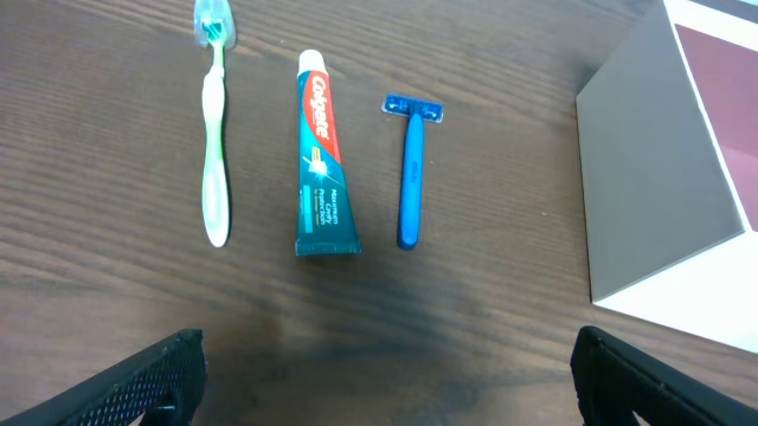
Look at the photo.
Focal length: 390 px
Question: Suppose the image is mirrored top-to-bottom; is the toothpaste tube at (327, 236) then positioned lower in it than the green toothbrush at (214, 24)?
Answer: No.

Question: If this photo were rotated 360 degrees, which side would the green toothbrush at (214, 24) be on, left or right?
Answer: Left.

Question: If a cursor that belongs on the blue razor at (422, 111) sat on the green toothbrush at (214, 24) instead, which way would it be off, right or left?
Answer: Left.

